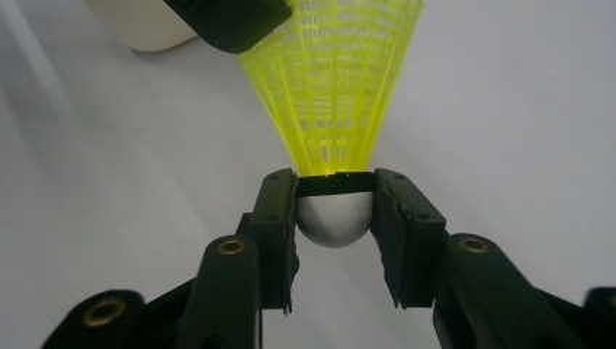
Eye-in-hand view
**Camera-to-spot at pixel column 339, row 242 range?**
roughly 8.3 cm

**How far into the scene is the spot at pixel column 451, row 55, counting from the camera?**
roughly 23.5 cm

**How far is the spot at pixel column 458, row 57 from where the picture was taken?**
roughly 23.4 cm

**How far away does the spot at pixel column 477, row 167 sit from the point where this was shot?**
roughly 19.9 cm

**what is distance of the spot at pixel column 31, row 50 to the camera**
roughly 23.1 cm

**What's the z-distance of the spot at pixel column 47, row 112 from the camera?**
roughly 21.1 cm

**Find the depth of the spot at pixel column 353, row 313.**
roughly 16.5 cm

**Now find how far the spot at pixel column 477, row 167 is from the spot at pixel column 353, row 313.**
roughly 11.8 cm

